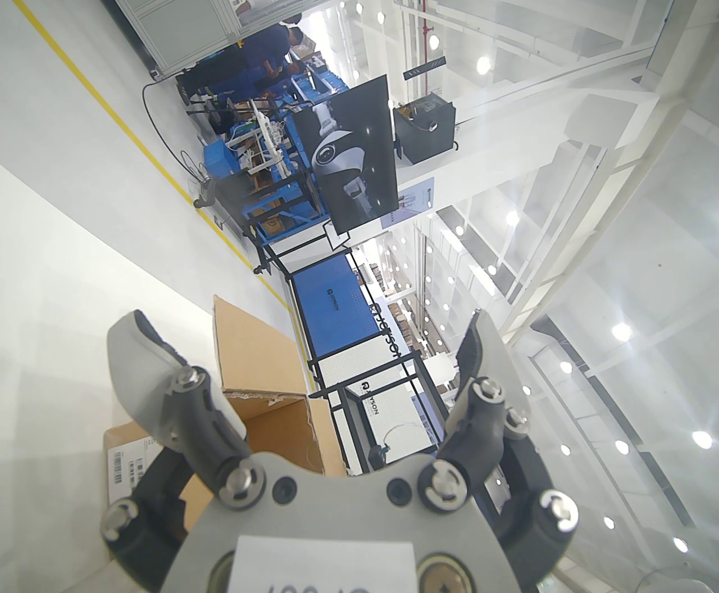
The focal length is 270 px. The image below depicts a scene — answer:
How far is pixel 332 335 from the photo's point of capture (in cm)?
359.1

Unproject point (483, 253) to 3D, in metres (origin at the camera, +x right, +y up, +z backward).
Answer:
(4.231, 1.450, -8.048)

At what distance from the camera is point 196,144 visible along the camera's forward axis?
281.5 cm

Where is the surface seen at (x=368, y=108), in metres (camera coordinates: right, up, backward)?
(0.211, 1.623, -2.203)

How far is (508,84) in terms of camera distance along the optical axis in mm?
3730

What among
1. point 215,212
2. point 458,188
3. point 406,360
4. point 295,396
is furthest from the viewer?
point 458,188

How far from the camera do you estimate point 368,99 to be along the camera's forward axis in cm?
214.7

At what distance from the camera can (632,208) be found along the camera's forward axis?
16.777 ft

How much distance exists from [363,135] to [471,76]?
6775 millimetres

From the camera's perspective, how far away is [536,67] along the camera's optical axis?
17.454 feet

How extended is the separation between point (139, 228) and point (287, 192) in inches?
70.29

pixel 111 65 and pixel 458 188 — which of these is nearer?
pixel 111 65

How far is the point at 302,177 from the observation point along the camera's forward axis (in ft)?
8.525

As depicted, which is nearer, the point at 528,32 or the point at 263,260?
the point at 263,260

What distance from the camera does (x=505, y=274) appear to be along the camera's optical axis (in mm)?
7950

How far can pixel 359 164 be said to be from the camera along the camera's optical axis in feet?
8.560

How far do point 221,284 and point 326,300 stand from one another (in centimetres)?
187.3

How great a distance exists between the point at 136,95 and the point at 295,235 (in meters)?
2.108

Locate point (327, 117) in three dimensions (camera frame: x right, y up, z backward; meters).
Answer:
(-0.130, 1.514, -2.162)

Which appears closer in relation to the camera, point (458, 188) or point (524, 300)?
point (458, 188)

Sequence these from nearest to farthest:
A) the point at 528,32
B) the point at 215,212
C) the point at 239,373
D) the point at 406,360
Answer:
the point at 239,373 < the point at 406,360 < the point at 215,212 < the point at 528,32

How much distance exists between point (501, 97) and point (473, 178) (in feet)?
3.711

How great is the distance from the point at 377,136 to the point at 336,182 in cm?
55.9
